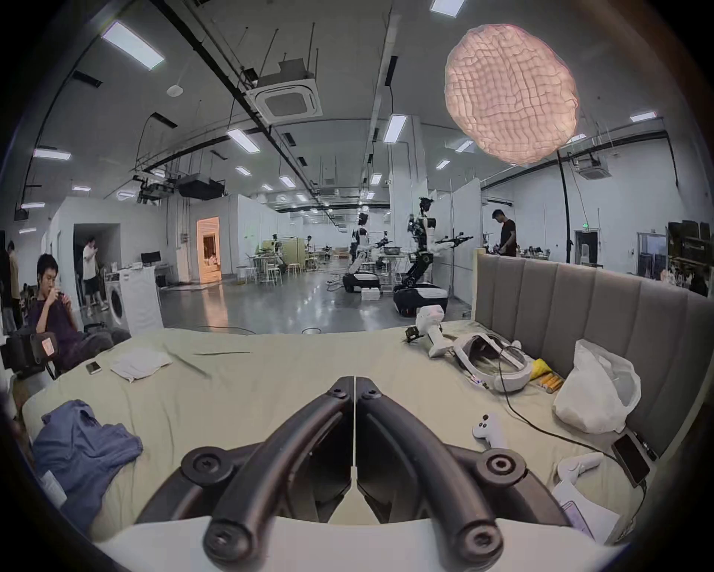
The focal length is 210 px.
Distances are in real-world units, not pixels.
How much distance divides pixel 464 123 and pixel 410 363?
4.441ft

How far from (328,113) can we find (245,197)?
12.697 feet

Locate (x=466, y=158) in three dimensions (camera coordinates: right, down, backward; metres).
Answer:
(3.851, -4.500, -5.904)

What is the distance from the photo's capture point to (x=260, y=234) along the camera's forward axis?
269.99 inches

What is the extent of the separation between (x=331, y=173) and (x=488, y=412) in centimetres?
833.1

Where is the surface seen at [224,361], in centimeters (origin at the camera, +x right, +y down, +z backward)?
(-49.7, 28.0, -66.0)

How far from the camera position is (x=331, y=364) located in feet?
2.248

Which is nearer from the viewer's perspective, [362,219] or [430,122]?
[362,219]

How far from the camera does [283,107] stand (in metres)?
2.377

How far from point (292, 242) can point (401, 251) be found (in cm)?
405.4

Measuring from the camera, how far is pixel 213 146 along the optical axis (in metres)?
4.530

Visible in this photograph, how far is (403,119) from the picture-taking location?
10.143ft

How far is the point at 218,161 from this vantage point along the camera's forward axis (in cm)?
511.3

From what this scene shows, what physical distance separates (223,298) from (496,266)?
4.616 metres

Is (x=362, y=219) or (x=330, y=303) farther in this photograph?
(x=362, y=219)

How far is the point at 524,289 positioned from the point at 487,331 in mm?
291

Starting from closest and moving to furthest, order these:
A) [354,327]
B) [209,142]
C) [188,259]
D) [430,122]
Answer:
[354,327]
[209,142]
[430,122]
[188,259]

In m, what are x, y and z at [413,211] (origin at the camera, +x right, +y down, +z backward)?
(1.559, -2.081, -5.488)

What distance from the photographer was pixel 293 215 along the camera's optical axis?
6971mm

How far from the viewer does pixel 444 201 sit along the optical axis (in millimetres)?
3324

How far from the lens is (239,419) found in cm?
39.5

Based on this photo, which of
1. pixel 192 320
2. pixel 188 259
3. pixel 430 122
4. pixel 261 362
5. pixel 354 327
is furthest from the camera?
pixel 188 259

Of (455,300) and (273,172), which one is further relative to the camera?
(273,172)
